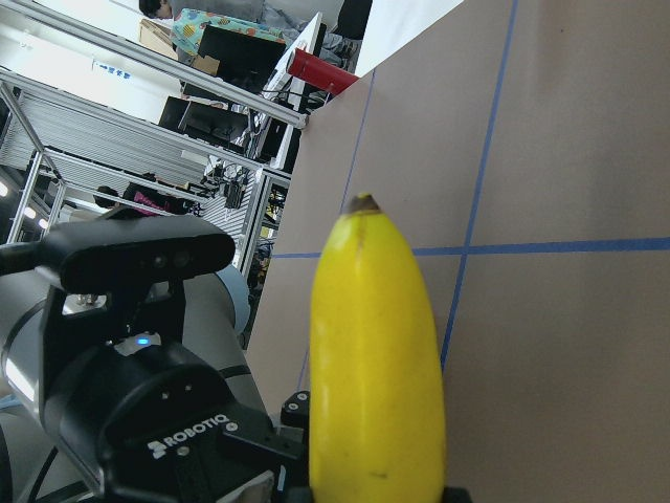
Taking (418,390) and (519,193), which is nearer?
(418,390)

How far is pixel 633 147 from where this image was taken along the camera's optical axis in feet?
1.359

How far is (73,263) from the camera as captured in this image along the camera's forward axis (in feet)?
0.649

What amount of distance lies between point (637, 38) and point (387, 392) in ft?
1.525

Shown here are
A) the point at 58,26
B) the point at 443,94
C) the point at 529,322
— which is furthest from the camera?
the point at 58,26

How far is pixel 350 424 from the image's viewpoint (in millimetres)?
136

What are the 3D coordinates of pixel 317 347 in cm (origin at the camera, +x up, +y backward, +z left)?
(-3.0, -14.9, 0.5)

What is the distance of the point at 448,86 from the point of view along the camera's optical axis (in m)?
0.715

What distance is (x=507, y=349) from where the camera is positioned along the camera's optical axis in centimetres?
48.1

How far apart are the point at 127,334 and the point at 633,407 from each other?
354 mm

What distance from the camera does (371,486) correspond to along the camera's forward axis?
132mm

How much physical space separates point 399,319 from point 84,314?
0.546ft

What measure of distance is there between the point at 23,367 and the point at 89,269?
0.319ft

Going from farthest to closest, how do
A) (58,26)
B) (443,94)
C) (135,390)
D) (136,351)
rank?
1. (58,26)
2. (443,94)
3. (136,351)
4. (135,390)

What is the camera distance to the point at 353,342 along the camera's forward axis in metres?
0.140

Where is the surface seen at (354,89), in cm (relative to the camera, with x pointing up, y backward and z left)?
(35.6, -107.4, -4.2)

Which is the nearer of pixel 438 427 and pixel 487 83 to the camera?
pixel 438 427

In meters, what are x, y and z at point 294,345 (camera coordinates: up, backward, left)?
(-0.195, -0.988, 0.083)

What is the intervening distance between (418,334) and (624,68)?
43.2 cm

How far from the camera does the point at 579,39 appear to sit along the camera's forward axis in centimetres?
50.3

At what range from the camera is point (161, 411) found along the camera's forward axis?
220 mm

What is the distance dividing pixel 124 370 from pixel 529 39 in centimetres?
57.3
